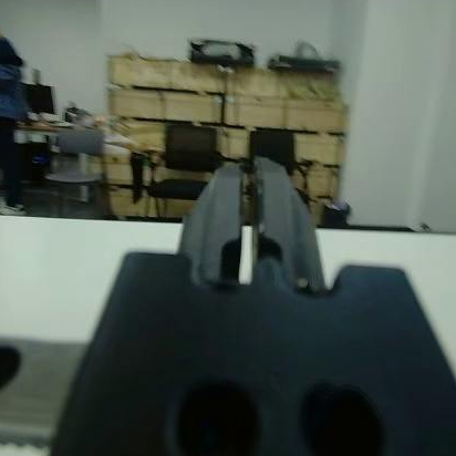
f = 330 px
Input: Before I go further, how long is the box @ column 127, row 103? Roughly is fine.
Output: 0.5 m
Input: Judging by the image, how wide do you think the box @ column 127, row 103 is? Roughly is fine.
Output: 0.2 m
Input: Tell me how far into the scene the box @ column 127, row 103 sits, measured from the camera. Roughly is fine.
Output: 2.8 m
